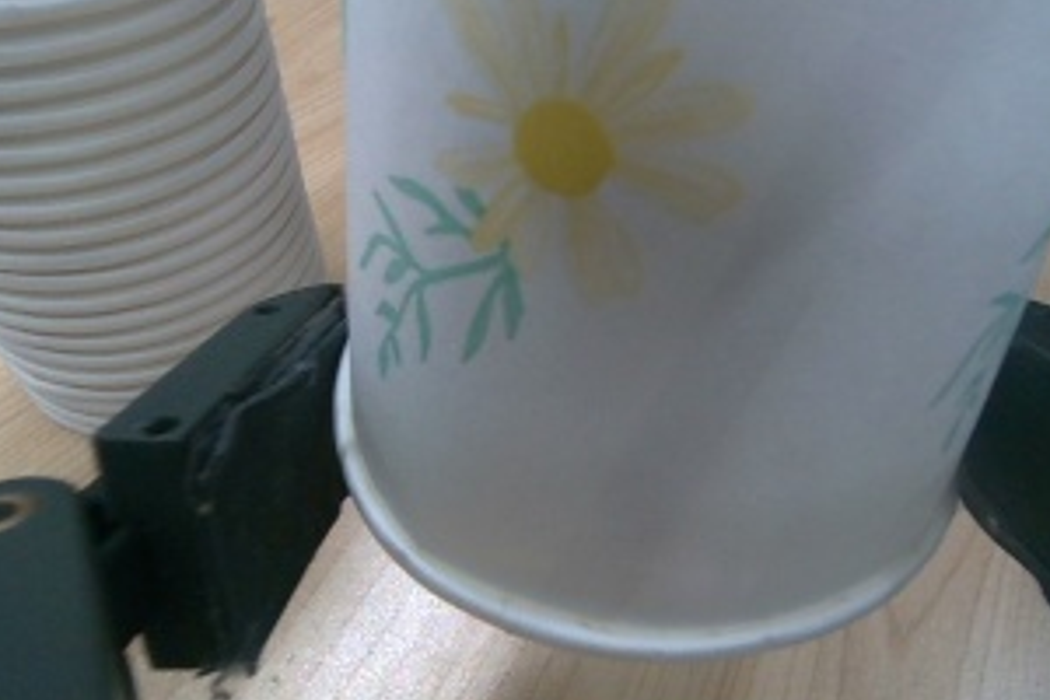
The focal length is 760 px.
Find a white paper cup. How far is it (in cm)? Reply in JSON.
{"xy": [722, 138], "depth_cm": 5.2}
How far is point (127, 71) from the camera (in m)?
0.117
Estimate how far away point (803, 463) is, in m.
0.066
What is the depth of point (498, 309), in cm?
6.2
